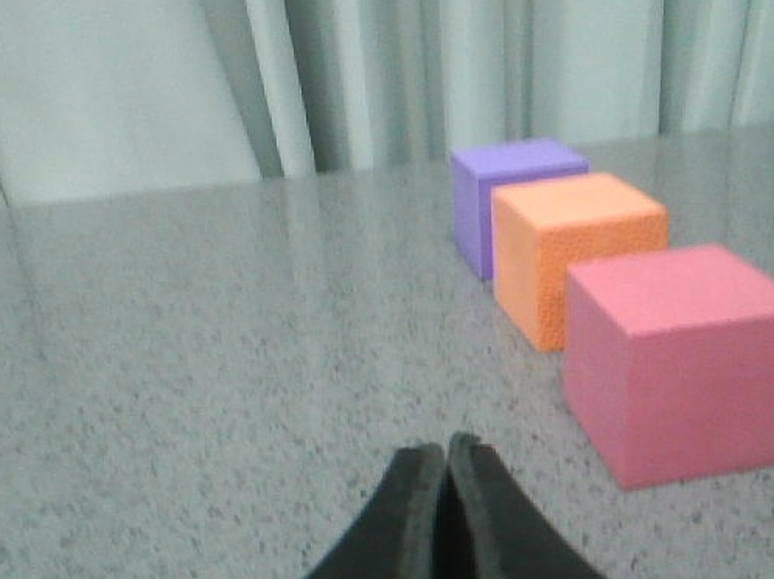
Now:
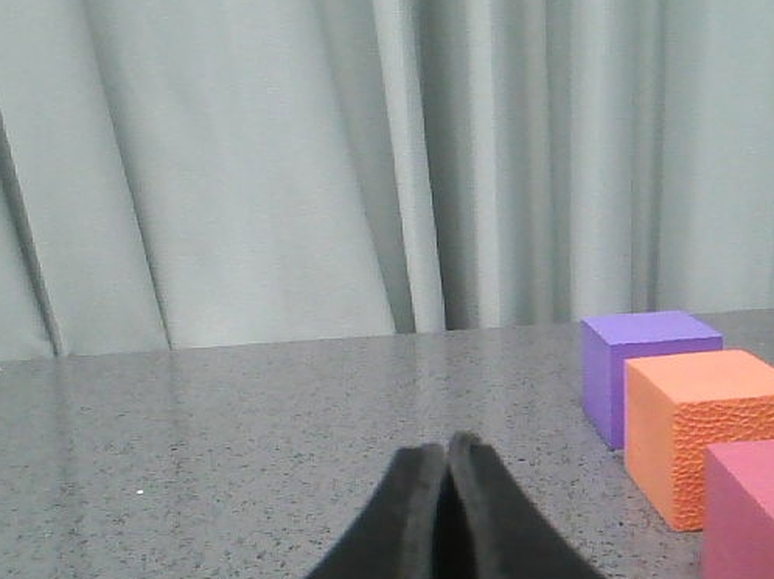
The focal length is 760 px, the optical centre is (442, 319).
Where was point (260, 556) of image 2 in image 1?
[119, 410]
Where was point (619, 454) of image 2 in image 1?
[488, 283]
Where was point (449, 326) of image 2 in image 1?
[318, 167]
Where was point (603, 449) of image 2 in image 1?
[474, 280]
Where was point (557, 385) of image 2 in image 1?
[430, 223]
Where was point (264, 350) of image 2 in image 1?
[116, 201]
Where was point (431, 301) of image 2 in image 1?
[297, 142]
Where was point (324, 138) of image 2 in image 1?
out of view
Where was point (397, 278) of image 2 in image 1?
[257, 117]
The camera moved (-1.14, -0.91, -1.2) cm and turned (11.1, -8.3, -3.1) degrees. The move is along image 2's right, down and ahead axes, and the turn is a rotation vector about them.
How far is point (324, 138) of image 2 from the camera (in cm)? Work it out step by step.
In image 1: out of view, so can't triangulate
Estimated depth ~ 62.5 cm
